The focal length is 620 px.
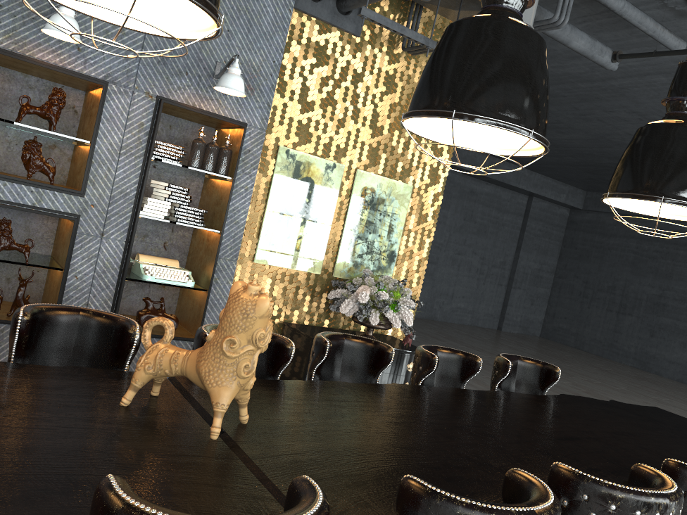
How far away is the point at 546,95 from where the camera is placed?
7.98 ft

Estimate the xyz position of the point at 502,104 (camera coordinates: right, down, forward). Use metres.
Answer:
(0.59, -0.57, 2.31)

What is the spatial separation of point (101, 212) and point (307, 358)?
2067 millimetres

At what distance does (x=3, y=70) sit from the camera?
466 centimetres

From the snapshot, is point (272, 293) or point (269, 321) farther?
point (272, 293)

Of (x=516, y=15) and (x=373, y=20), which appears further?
(x=373, y=20)

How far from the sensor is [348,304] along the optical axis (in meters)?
5.65

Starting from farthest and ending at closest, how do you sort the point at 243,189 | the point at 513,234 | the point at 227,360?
the point at 513,234
the point at 243,189
the point at 227,360

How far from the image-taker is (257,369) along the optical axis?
3096 millimetres

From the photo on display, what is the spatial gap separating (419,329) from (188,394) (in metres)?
11.4

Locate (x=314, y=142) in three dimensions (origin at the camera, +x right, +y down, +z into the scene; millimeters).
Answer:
(-264, -1066, 5780)

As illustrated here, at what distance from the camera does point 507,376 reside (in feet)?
13.6

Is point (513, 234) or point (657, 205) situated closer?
point (657, 205)

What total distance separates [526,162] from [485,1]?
43.3 ft

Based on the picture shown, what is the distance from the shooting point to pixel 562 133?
37.3 ft

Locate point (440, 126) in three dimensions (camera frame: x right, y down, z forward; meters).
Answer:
(0.44, -0.60, 2.85)

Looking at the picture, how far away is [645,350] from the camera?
15.5 metres

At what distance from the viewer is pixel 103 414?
6.62ft

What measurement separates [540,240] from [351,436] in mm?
16210

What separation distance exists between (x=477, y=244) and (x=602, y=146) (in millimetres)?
5294

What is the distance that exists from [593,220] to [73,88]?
15.4m

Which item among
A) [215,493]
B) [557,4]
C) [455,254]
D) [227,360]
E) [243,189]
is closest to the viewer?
[215,493]

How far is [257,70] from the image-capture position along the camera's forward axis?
510 centimetres
